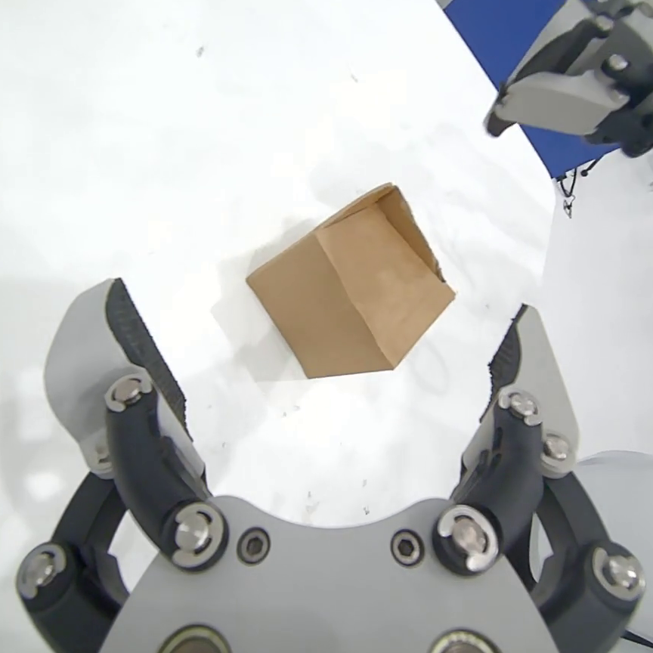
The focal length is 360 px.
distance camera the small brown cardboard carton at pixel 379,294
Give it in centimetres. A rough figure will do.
20
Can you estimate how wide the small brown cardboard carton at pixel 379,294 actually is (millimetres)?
108
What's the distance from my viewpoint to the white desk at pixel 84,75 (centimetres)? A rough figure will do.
20
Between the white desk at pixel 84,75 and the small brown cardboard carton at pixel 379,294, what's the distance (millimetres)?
215
